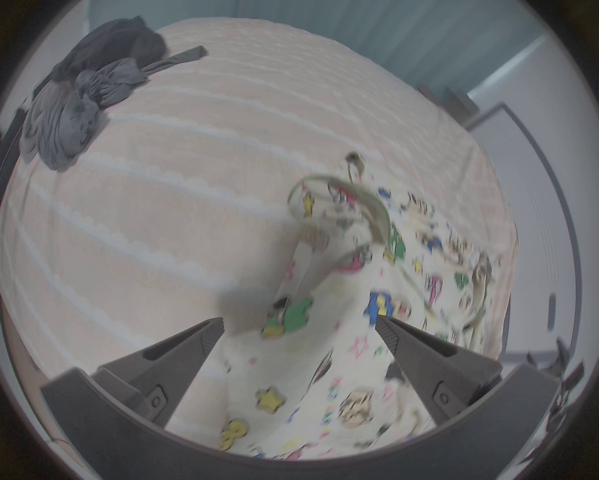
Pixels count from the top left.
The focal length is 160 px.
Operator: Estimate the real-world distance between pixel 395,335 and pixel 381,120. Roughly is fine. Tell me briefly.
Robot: It comes to 16 inches.
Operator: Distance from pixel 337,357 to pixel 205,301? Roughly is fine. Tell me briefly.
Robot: They're about 5 inches apart.
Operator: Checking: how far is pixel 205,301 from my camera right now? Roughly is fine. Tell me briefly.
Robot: 5 inches or so.
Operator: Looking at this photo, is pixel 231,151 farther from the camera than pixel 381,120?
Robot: no
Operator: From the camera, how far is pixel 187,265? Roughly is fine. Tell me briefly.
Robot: 5 inches from the camera.
